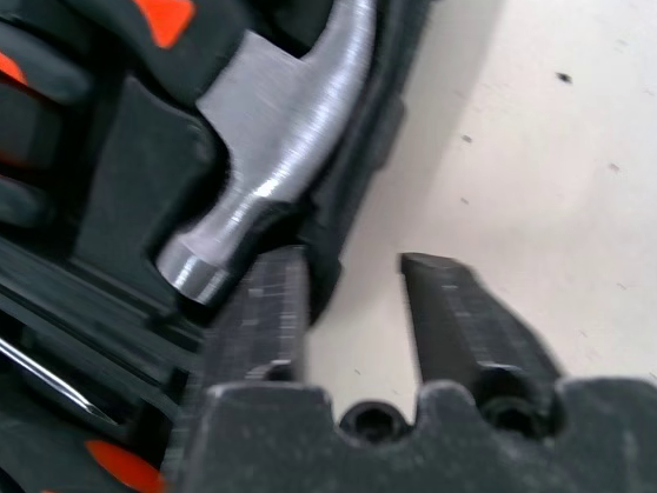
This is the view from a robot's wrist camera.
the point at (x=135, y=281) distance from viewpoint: 117 millimeters
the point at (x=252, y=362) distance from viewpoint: 65 millimeters
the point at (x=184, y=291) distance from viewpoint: 108 millimeters
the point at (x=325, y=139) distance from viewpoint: 103 millimeters
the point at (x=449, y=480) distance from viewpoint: 46 millimeters
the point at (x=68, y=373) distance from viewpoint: 135 millimeters
